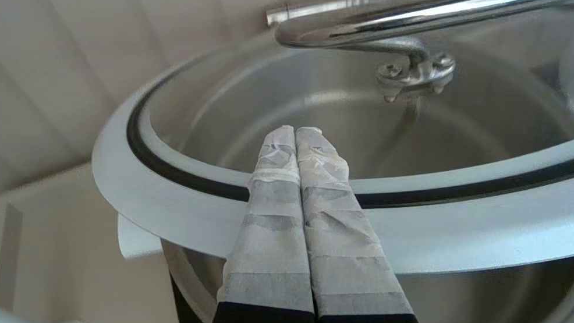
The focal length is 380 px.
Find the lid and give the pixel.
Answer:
(449, 229)

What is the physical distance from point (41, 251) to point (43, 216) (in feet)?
0.161

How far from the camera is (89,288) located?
38.2 centimetres

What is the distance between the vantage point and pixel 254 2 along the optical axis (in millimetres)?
413

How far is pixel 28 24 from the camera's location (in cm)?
34.4

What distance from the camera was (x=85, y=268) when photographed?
0.397 meters

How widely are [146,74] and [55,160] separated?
0.170 metres

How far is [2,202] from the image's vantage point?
0.438 meters

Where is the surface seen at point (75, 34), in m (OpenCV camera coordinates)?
(-0.213, -0.129, 0.368)

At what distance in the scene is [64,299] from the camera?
14.91 inches

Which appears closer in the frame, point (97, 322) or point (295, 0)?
point (97, 322)

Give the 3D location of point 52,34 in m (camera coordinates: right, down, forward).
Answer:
(-0.233, -0.126, 0.359)

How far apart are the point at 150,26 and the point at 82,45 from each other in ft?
0.237

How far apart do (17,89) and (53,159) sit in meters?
0.107

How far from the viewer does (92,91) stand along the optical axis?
418 millimetres

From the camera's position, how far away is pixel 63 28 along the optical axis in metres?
0.360

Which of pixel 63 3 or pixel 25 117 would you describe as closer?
pixel 63 3
